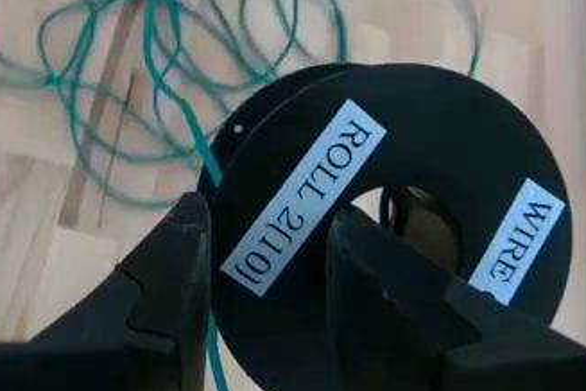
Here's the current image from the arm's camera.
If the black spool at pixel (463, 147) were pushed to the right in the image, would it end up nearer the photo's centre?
No
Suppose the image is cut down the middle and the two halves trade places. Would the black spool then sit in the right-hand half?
No
